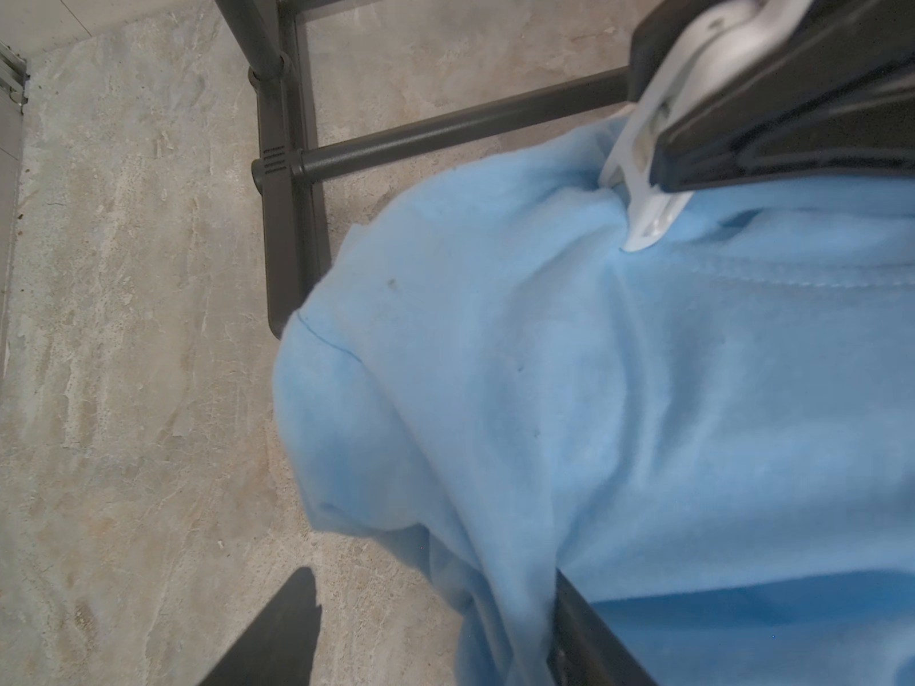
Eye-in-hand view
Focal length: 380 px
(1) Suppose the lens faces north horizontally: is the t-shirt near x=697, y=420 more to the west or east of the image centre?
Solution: east
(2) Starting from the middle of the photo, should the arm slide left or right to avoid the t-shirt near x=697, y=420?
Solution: left
